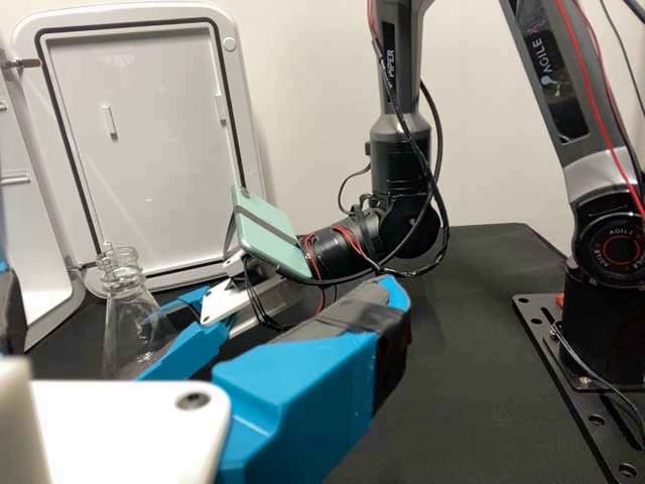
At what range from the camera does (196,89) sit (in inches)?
22.89

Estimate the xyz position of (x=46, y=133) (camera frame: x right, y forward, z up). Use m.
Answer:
(-0.328, 0.549, 0.132)

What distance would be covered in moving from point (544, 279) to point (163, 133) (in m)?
0.51

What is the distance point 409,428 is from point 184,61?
49.2 centimetres

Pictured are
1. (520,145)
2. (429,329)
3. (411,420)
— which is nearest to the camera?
(411,420)

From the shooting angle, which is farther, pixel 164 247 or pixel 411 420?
pixel 164 247

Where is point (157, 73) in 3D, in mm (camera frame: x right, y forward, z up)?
(-201, 564, 211)

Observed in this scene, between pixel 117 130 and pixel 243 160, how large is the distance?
0.522 feet

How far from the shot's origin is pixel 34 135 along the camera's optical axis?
1.794ft

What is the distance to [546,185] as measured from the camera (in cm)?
75.8

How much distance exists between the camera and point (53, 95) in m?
0.54

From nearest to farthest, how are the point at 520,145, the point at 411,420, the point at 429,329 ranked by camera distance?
the point at 411,420, the point at 429,329, the point at 520,145

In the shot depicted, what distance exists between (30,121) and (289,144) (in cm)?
36.2

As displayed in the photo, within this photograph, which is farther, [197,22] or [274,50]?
[274,50]

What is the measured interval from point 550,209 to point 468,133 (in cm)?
19.7

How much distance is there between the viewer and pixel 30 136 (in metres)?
0.55

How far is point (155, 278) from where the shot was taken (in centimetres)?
62.8

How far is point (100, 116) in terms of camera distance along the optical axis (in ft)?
1.84

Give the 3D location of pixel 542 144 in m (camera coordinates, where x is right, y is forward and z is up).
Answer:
(0.359, 0.735, 0.160)

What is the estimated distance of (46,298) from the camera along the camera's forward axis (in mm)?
588

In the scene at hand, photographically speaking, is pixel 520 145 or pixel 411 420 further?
pixel 520 145

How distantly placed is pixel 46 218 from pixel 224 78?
285 mm

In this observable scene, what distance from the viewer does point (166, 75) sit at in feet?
1.86
